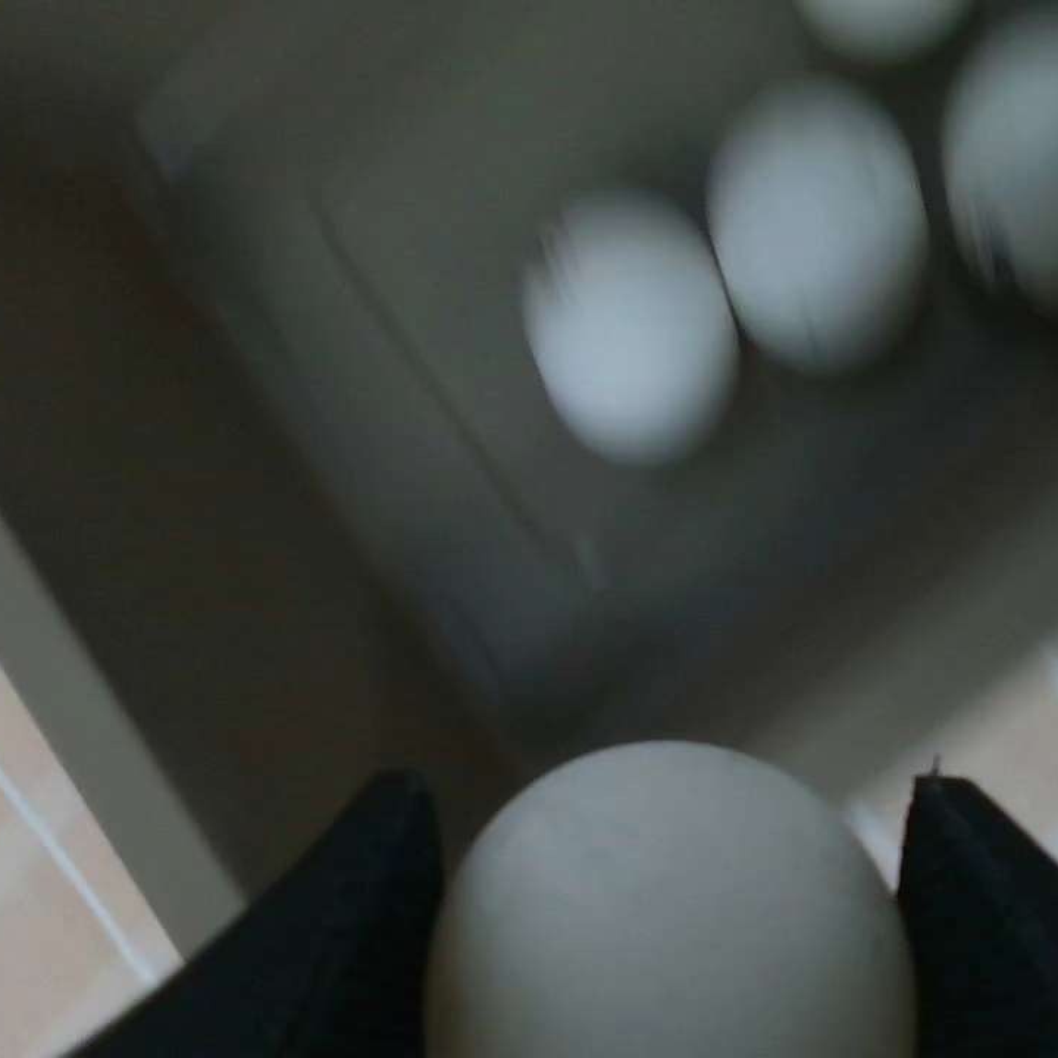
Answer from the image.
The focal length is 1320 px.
Query: Looking at the white ball near (819, 215), how wide is it in cm?
Result: 3.7 centimetres
Query: How long is the white ball near (819, 215) from one end to the other in cm?
Result: 5.8 centimetres
